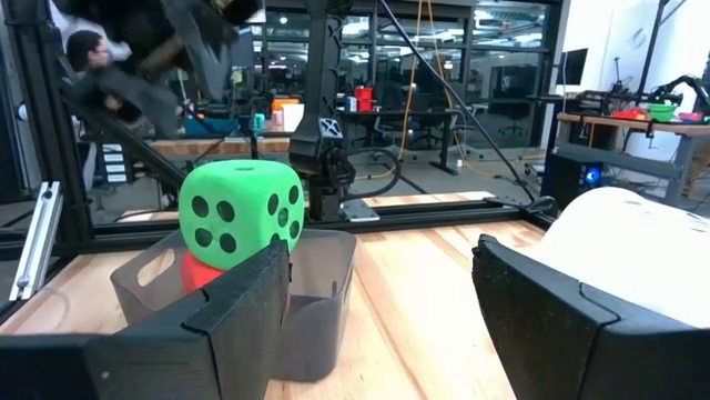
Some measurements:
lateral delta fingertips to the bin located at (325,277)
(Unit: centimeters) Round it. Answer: Should be 4 centimeters to the left.
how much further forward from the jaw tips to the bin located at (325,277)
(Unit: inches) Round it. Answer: Close to 9 inches.
